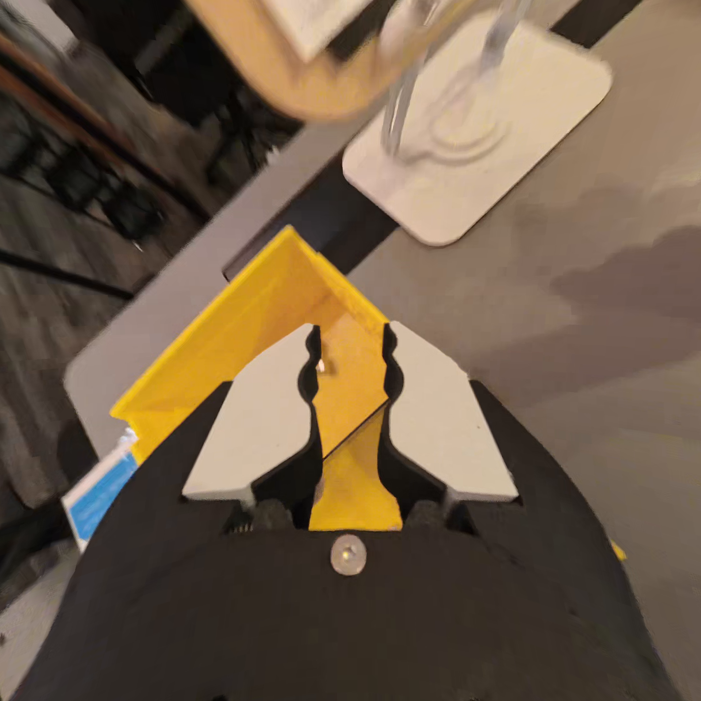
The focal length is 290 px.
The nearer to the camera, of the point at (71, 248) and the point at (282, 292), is the point at (282, 292).
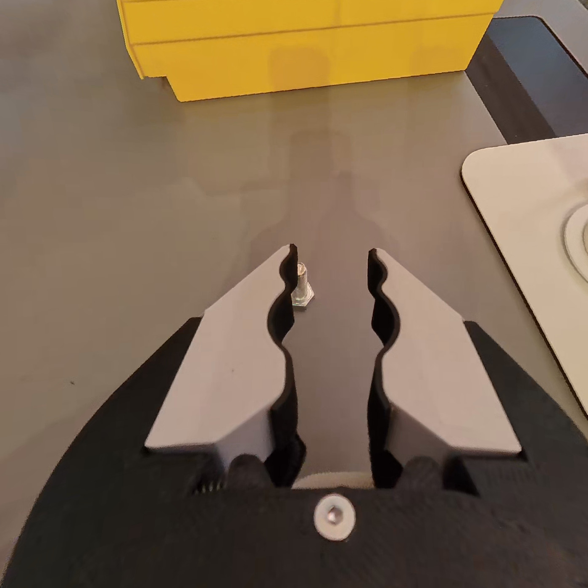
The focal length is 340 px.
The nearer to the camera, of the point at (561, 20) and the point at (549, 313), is the point at (549, 313).
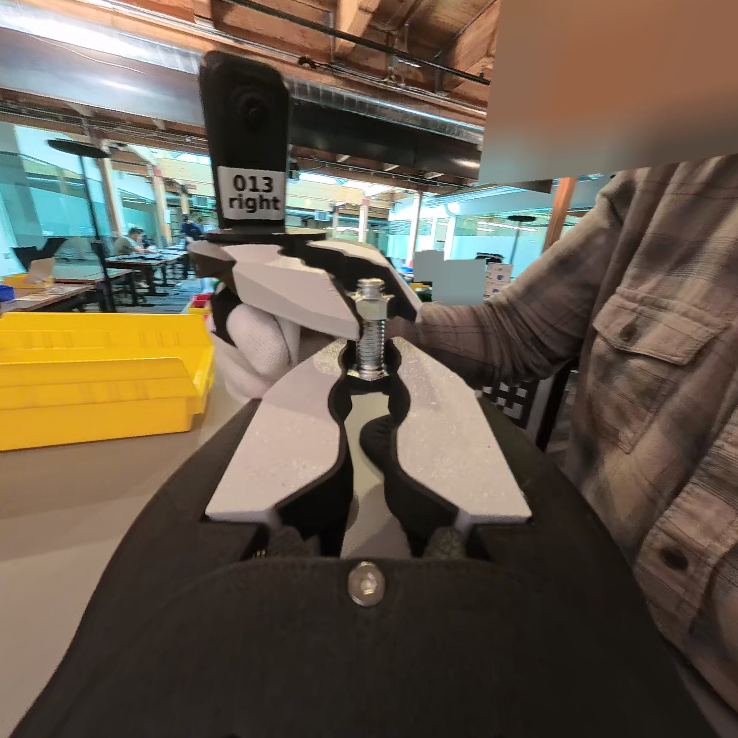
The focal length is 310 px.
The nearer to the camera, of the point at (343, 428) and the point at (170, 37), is the point at (343, 428).
